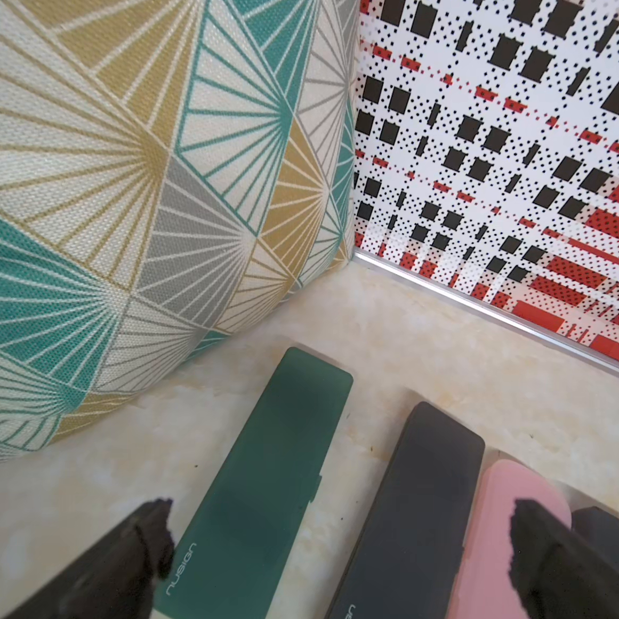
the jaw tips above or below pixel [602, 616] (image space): above
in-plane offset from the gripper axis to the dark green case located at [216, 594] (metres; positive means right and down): [-0.074, 0.154]
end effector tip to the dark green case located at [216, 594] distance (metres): 0.181
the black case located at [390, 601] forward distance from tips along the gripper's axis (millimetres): 69
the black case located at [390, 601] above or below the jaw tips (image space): below
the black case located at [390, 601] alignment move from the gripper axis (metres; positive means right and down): [0.035, 0.174]
